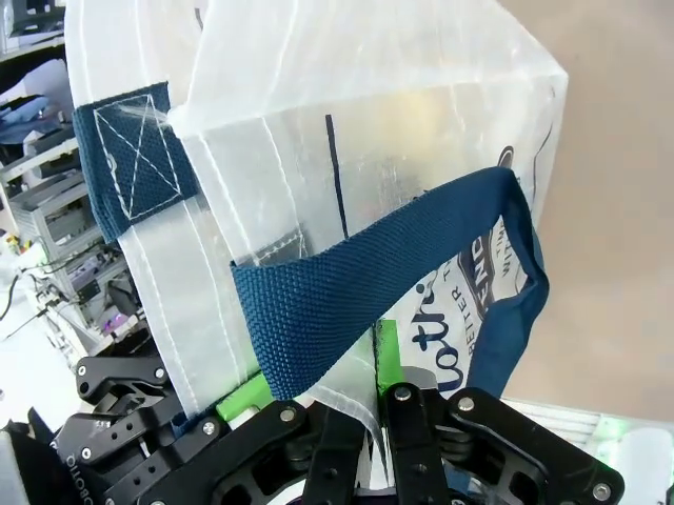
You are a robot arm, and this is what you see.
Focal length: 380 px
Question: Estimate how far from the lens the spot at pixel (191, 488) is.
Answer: 6.9 cm

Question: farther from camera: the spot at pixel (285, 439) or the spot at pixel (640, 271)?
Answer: The spot at pixel (640, 271)

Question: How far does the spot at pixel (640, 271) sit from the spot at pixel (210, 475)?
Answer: 36.4 cm

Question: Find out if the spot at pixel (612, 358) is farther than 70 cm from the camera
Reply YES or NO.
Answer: NO

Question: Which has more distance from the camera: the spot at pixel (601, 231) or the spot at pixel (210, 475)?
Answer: The spot at pixel (601, 231)

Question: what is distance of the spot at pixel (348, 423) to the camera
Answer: 9.3 cm

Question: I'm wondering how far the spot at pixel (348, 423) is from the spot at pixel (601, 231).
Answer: 30.2 cm

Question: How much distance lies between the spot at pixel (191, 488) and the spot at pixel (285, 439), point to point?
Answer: 2.8 cm

